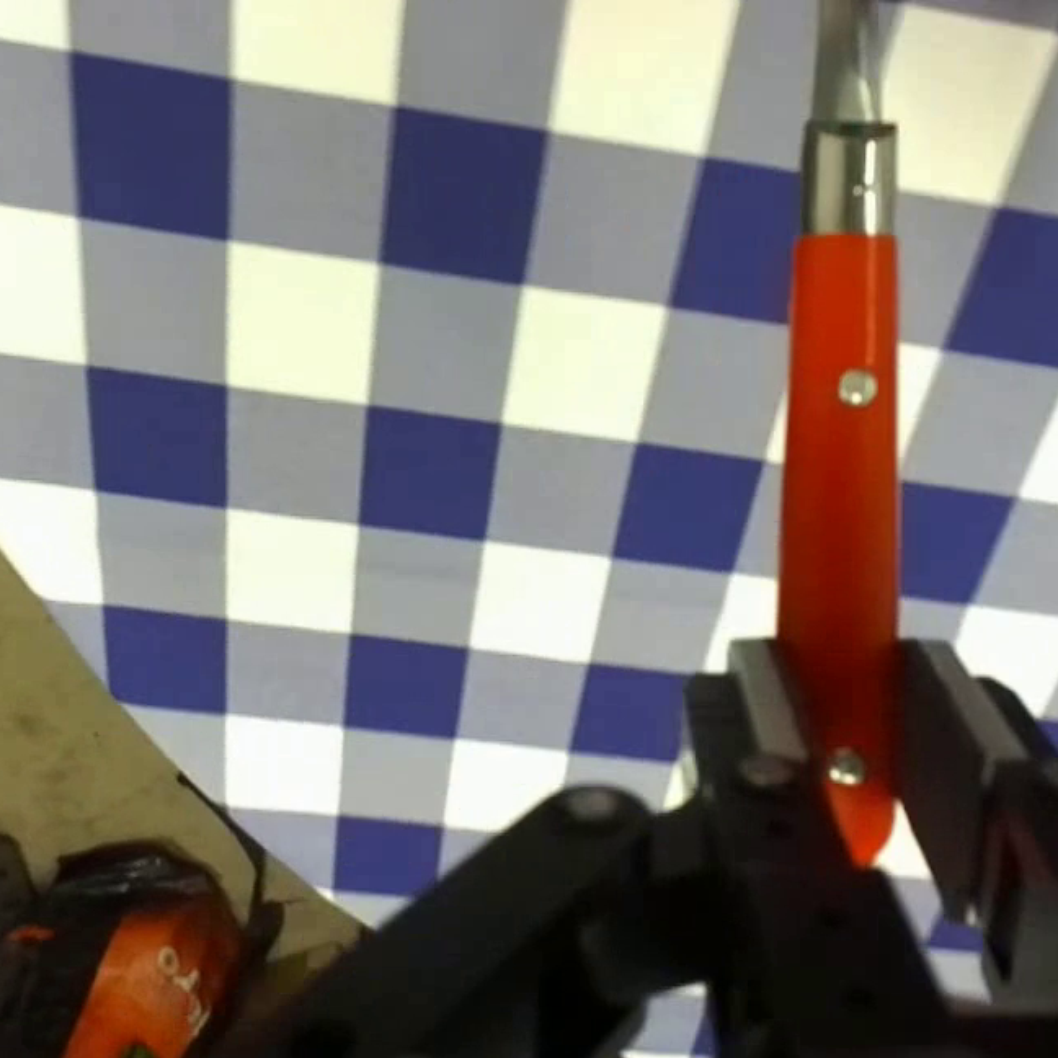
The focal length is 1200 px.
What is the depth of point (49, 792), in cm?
149.1
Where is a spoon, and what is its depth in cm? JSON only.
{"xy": [840, 441], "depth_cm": 16.0}
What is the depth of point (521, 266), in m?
0.34
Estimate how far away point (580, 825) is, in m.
0.12
